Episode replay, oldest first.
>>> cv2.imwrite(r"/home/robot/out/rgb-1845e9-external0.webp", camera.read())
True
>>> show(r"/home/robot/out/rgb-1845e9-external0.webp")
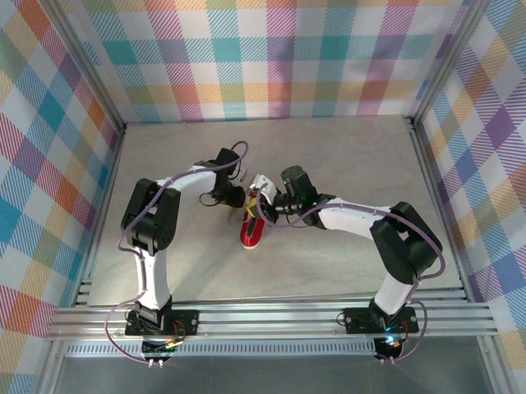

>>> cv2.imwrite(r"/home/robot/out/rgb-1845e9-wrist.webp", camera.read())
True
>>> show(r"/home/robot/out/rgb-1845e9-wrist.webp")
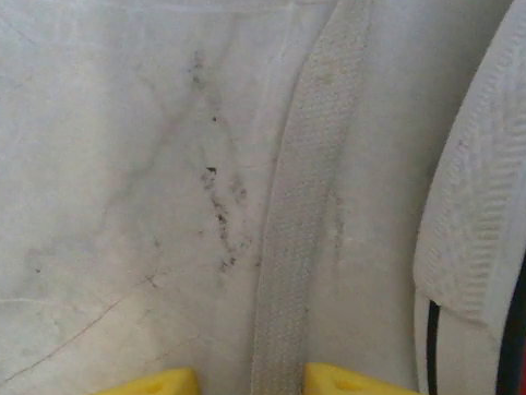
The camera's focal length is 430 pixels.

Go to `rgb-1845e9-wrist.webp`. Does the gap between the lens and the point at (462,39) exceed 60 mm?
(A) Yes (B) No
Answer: A
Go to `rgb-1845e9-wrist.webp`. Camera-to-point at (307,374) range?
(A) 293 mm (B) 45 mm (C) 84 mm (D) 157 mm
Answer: C
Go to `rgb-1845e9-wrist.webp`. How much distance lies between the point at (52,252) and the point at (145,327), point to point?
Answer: 24 mm.
